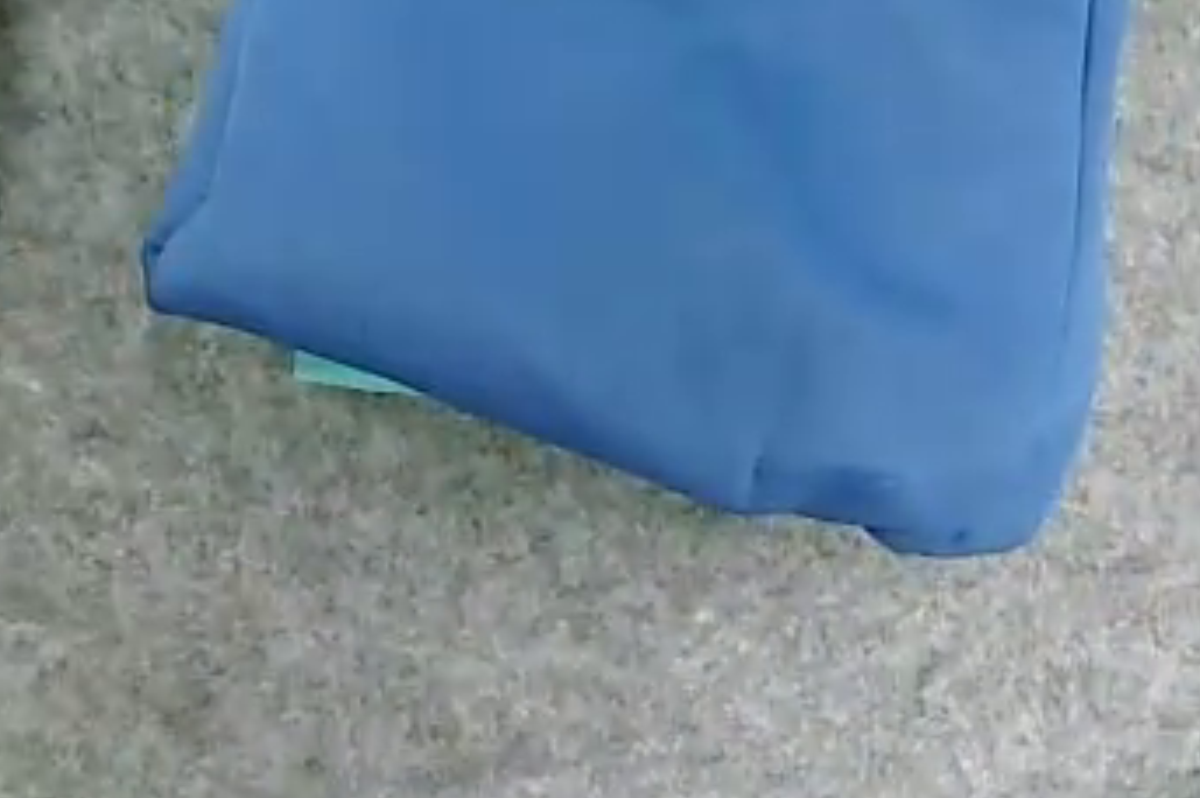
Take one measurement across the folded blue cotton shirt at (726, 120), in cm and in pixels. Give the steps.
Actual span ≈ 13.9 cm
Edges: (221, 39), (1105, 181)
Apparent span = √((1105 − 221)² + (181 − 39)²) = 895 px
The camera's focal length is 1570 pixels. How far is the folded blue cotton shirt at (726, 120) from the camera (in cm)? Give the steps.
Depth = focal length × actual span ÷ apparent span = 1570 × 13.9 ÷ 895 = 24.4 cm
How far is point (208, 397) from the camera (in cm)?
25.8
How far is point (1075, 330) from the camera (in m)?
0.256
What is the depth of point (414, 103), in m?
0.227
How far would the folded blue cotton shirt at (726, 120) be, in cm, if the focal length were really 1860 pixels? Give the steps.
Depth = focal length × actual span ÷ apparent span = 1860 × 13.9 ÷ 895 = 28.9 cm
